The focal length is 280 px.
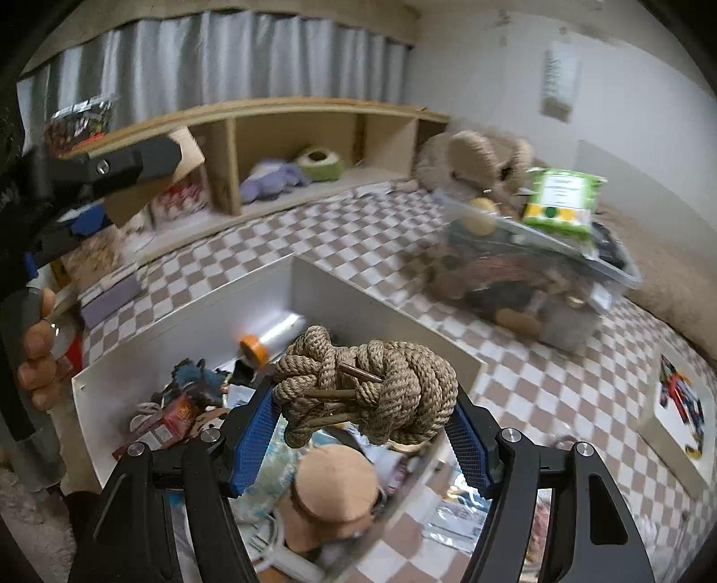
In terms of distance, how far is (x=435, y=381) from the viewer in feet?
0.285

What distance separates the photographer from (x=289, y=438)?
0.101 metres

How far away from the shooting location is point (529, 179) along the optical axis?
349mm

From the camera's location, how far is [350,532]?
0.165 meters

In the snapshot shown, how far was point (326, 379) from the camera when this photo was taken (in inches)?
3.81

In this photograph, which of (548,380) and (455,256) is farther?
(455,256)

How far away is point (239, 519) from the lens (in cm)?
13.4

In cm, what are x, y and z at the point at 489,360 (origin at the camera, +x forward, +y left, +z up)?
(39.0, -19.7, -8.1)

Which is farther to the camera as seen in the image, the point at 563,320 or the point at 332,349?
the point at 563,320

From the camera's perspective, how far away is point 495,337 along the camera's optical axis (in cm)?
43.4

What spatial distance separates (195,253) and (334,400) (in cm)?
55.5

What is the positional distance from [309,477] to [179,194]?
68.6 centimetres

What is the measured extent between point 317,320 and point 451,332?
219 millimetres

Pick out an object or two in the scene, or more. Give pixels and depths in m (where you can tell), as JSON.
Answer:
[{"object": "rope knot", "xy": [367, 386]}, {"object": "checked bedding", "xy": [341, 243], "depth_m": 0.600}]

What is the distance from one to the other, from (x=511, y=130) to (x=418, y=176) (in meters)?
0.503

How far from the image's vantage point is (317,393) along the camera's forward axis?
95mm

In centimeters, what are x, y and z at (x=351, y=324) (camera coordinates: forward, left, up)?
(33.1, 1.2, -1.9)
